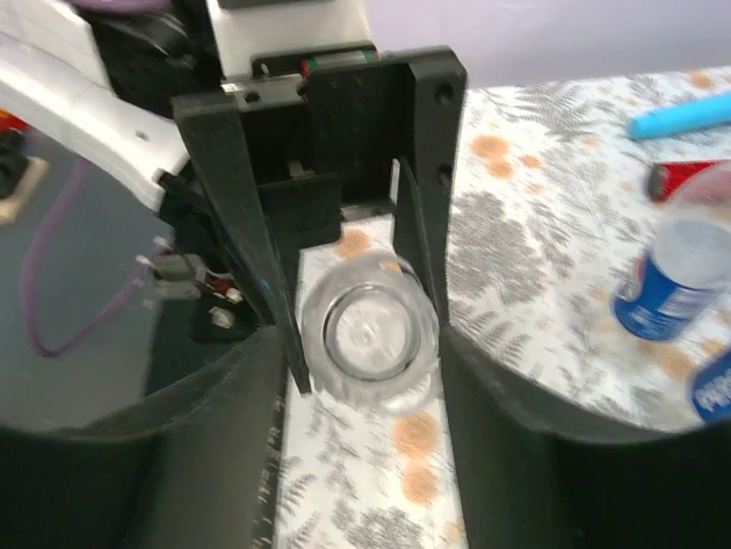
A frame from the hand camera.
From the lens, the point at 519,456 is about 7.2 centimetres away.
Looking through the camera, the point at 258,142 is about 18.7 centimetres away.
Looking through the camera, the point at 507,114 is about 59.9 centimetres away.
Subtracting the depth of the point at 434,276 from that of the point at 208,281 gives 29.4 centimetres.
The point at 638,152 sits 53.7 centimetres from the camera.
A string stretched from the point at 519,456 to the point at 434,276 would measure 12.7 centimetres.
